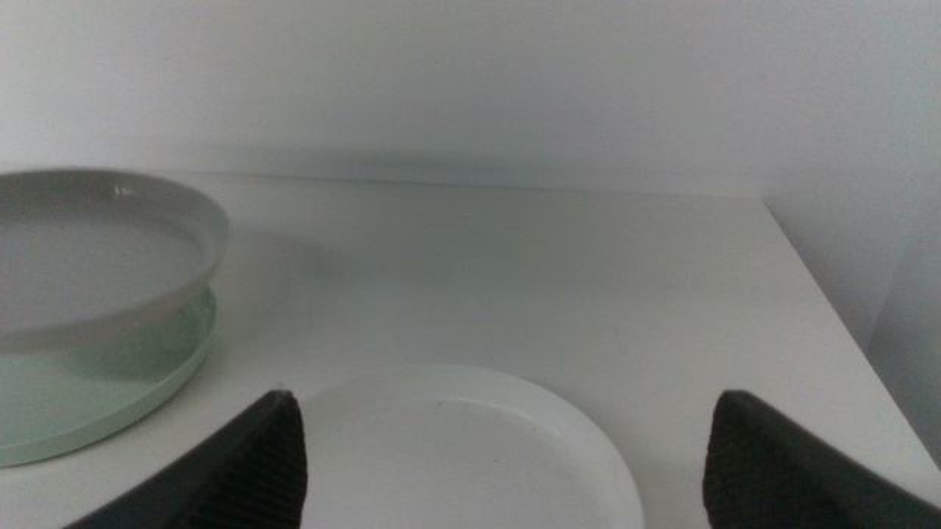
> From which side should air be blown at the green bowl at (88, 382) to move it toward the photo's middle, left or right?
left
> Which side of the image centre has room free of the green bowl at (88, 382), left or right?
right
